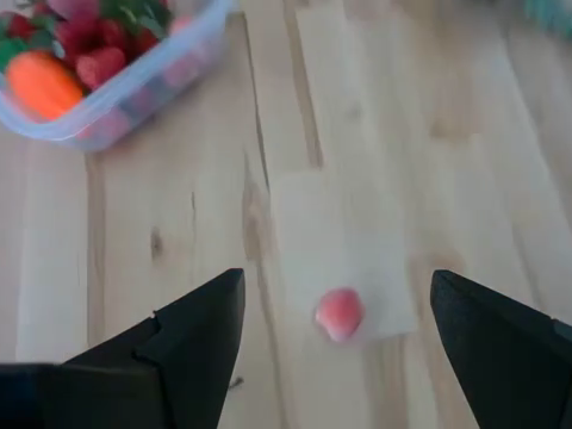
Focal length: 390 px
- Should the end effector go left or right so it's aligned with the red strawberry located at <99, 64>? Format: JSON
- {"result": "left"}
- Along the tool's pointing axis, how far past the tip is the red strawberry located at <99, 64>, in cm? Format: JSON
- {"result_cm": 19.8}
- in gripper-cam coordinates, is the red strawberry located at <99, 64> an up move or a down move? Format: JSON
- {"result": "up"}
